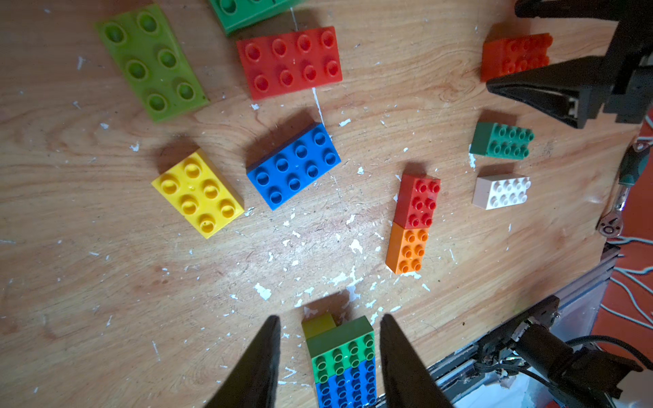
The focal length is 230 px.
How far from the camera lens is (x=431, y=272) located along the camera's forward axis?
28.6cm

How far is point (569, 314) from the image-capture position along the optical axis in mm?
494

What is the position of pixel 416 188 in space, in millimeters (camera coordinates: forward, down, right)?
(214, -8, 80)

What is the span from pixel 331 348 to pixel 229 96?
0.212m

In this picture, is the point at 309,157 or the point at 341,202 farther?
the point at 341,202

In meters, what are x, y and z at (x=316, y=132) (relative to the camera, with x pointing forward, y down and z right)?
(0.162, -0.043, -0.009)

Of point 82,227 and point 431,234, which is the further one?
point 431,234

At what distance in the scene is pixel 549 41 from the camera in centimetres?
21.8

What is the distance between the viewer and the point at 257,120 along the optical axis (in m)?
0.167

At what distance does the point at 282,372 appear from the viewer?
0.805 ft

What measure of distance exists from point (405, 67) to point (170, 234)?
0.739ft

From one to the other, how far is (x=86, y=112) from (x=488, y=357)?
22.72 inches

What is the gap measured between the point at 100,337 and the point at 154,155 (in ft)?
0.452

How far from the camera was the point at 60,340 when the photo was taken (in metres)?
0.162

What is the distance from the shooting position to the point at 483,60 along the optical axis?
221 mm

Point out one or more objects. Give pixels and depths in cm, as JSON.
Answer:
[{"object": "yellowish brick", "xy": [317, 324], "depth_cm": 23.2}]

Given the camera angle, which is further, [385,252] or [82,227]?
[385,252]

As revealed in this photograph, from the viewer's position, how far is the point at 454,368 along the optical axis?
38.5 centimetres
